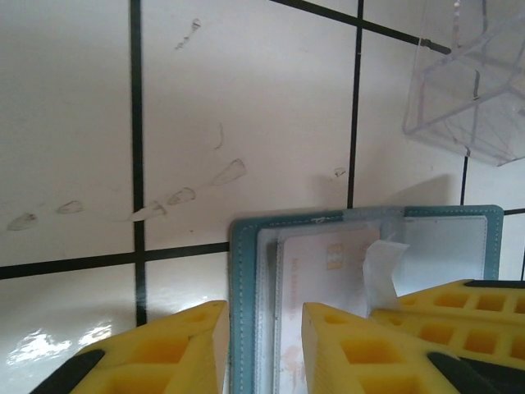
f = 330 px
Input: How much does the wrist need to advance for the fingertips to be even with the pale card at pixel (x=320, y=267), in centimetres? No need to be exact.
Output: 5 cm
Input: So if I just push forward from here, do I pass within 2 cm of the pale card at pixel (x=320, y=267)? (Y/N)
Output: N
